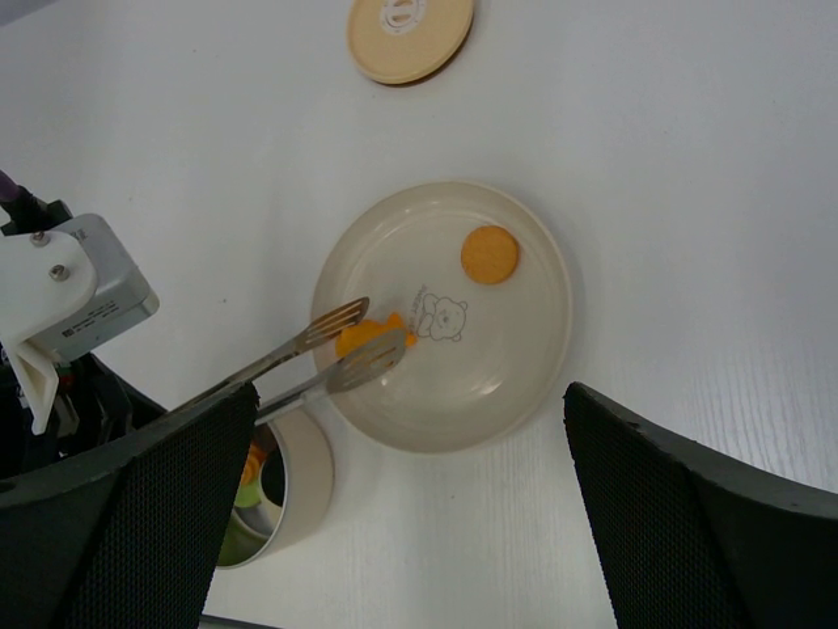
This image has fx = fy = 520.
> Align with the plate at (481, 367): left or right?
right
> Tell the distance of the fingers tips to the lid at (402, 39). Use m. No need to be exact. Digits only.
0.39
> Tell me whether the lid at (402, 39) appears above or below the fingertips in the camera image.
above
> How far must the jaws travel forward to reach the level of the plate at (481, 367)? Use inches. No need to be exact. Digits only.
5
